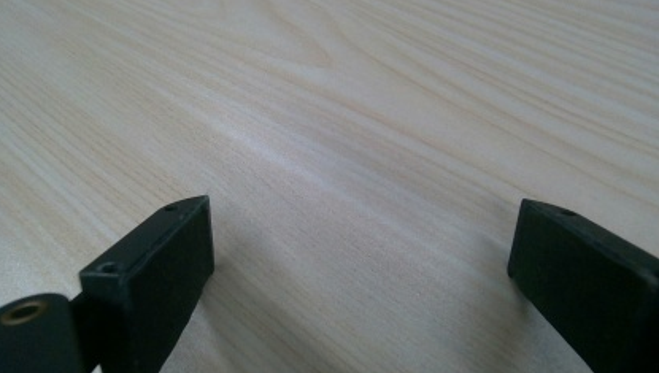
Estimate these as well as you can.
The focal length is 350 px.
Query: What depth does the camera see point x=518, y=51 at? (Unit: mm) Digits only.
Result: 144
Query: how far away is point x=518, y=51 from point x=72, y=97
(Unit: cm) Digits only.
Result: 18.0
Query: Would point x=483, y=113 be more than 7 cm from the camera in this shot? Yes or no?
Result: yes
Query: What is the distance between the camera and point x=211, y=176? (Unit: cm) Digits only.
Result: 11.6
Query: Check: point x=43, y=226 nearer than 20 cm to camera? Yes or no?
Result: yes
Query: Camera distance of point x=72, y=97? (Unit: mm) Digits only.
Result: 132
